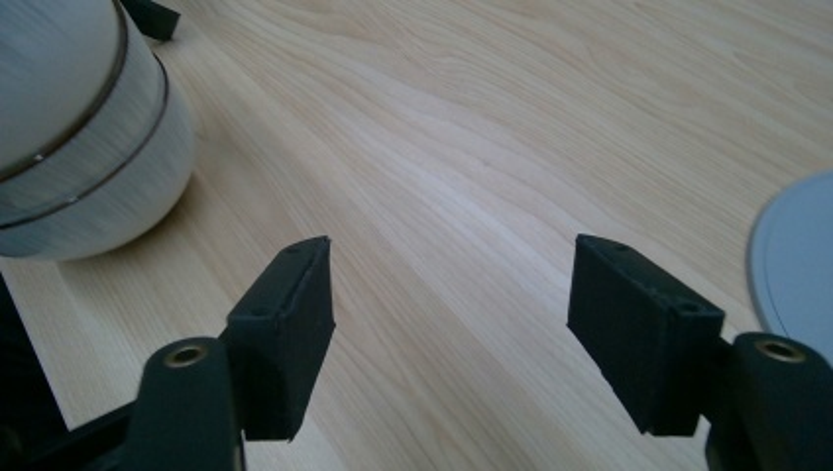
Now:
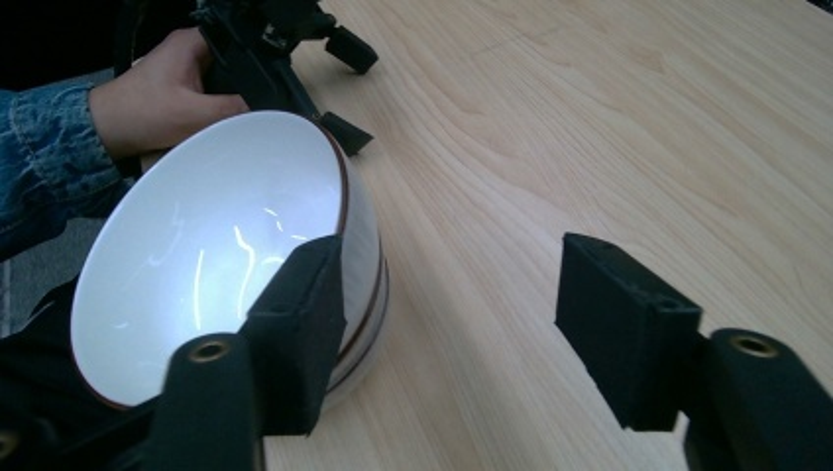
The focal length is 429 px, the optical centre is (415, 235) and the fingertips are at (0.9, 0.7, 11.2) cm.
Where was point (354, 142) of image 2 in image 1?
[162, 24]
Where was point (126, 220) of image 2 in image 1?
out of view
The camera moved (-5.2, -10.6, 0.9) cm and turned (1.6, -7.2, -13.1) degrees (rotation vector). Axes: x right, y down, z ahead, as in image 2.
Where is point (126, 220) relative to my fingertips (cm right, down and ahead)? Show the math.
Match in image 1: out of view, so can't triangulate
Depth by eye ≈ 20.5 cm
Right of the camera ≈ -14.0 cm
Down from the camera ≈ -0.7 cm
From the fingertips = (right, down, depth) - fingertips = (-14.0, -0.7, 20.5) - (0.9, 0.7, 11.2) = (-14.9, -1.4, 9.3) cm
Between the fingers? no
